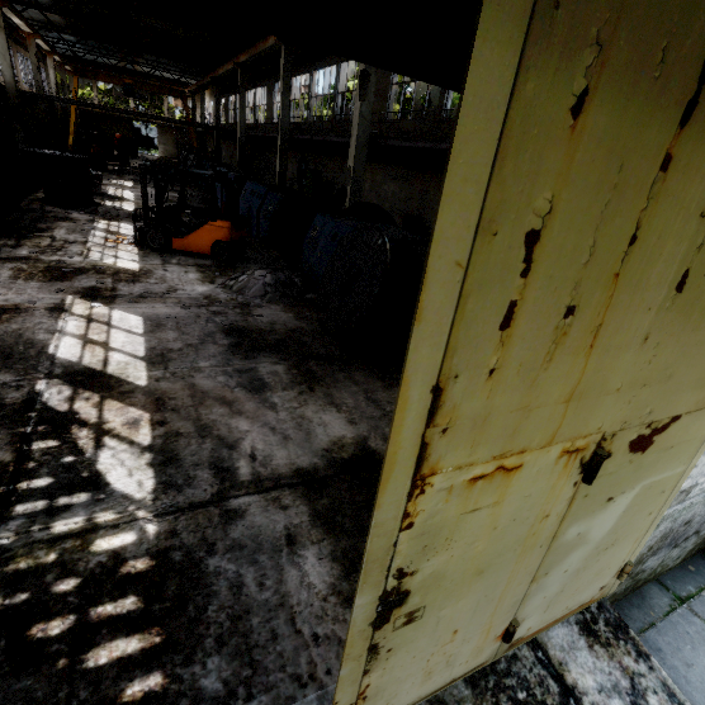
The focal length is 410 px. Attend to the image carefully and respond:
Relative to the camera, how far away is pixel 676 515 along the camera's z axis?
134 inches

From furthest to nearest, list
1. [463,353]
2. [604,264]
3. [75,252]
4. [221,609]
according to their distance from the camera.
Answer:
1. [75,252]
2. [221,609]
3. [604,264]
4. [463,353]

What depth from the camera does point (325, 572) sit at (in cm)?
338

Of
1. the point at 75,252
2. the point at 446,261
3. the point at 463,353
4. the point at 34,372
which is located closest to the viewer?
the point at 446,261

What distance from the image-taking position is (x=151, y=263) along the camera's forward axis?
11.1m

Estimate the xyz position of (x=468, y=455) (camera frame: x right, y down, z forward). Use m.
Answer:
(0.46, 0.41, 1.57)

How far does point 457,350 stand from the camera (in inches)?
50.7

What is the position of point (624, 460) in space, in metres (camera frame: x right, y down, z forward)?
(1.60, 0.64, 2.27)

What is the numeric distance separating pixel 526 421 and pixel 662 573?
169 inches

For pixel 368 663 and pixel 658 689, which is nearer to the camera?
pixel 368 663

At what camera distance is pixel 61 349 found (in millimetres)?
6280

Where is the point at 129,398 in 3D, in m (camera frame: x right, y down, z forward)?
(-2.85, 0.61, 5.34)

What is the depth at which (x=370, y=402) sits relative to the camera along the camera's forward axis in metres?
6.02

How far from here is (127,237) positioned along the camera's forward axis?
42.7 feet

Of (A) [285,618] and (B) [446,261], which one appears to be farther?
(A) [285,618]

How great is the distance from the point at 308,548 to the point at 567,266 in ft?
10.6

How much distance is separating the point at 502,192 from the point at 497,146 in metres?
0.12

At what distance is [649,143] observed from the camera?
1255mm

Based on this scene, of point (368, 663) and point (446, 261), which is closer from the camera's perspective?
point (446, 261)

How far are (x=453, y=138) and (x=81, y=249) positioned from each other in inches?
509

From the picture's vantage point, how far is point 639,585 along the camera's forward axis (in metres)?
3.96

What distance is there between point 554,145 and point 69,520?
4.38 metres

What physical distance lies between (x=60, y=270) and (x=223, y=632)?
9477 mm
